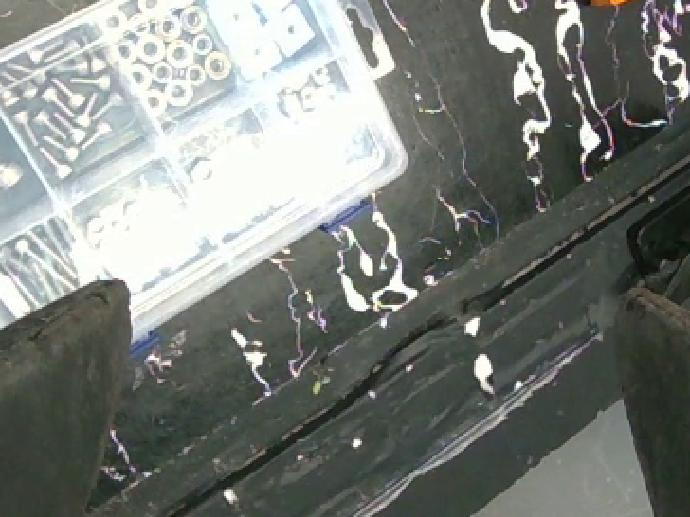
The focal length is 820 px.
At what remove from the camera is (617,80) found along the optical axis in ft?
1.636

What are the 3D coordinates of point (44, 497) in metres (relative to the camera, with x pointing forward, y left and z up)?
(0.117, 0.041, -0.033)

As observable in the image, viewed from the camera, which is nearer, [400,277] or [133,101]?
[133,101]

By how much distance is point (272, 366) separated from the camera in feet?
1.486

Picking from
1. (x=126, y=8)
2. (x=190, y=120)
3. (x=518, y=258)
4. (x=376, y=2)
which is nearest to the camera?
(x=126, y=8)

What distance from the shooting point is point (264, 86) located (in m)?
0.379

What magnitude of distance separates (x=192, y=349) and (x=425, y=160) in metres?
0.163

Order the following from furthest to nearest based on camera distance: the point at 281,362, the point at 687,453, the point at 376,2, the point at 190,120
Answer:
the point at 281,362
the point at 376,2
the point at 190,120
the point at 687,453

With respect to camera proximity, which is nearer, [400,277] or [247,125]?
[247,125]

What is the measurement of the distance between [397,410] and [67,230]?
22.8 centimetres

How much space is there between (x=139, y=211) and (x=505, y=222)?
0.224 meters

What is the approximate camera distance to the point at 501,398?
523 millimetres

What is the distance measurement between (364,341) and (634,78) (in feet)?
0.776

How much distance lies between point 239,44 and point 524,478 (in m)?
0.340

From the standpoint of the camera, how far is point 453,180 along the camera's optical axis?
18.48 inches

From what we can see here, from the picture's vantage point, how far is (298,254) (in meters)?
0.443

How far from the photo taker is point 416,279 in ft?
1.559

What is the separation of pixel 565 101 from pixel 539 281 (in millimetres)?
113

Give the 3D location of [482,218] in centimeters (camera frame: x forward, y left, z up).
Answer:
(48.3, -8.2, 2.4)

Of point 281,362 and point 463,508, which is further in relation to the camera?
point 463,508

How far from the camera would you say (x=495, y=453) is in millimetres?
526

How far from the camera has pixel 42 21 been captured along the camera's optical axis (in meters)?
0.365

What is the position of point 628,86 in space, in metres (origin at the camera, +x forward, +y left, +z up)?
(0.503, -0.179, 0.109)
